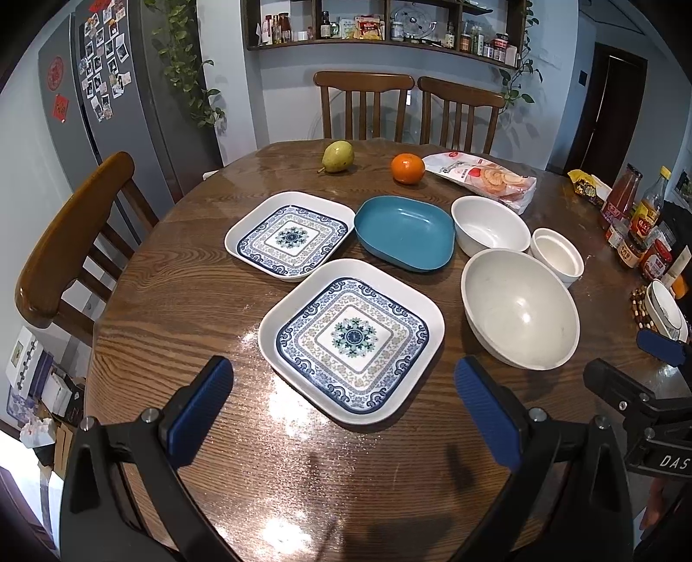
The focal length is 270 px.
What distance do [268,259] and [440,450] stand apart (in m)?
0.279

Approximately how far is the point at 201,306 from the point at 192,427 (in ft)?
0.786

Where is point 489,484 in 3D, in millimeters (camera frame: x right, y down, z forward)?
(121, 173, 153)

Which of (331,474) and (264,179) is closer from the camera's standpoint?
(331,474)

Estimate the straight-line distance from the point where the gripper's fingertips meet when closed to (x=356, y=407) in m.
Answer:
0.104

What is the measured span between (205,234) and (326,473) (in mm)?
355

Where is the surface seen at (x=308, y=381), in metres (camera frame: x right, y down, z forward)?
(-0.035, 0.087, 0.220)

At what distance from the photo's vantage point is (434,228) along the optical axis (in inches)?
13.60

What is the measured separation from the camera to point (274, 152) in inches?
21.64

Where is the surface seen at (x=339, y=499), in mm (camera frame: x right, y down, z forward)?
(-7, 169, 156)

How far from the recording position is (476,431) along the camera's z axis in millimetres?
188

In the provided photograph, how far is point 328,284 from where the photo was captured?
28.9cm

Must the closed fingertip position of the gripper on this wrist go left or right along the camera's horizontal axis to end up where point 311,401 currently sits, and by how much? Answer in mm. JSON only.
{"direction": "left", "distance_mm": 31}

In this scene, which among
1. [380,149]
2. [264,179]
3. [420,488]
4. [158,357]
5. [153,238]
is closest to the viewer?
[420,488]

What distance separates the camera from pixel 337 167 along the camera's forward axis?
0.446 m

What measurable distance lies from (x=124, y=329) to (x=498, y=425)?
382 mm

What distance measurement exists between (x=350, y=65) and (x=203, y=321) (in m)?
1.340

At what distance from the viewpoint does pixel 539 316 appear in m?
0.239

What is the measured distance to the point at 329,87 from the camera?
1012 millimetres

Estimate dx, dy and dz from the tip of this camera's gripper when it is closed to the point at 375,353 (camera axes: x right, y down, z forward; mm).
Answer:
(26, 31, 108)

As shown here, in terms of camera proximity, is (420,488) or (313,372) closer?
(420,488)

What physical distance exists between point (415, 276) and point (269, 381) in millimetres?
198

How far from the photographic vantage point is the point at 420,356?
235 mm

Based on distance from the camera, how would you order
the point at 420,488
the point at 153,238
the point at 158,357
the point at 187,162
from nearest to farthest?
1. the point at 420,488
2. the point at 158,357
3. the point at 153,238
4. the point at 187,162

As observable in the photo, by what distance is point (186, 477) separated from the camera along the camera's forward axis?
15.4 centimetres

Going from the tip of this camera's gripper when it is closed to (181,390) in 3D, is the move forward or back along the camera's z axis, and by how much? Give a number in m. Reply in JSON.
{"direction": "back", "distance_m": 0.055}

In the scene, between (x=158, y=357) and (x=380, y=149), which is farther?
(x=380, y=149)
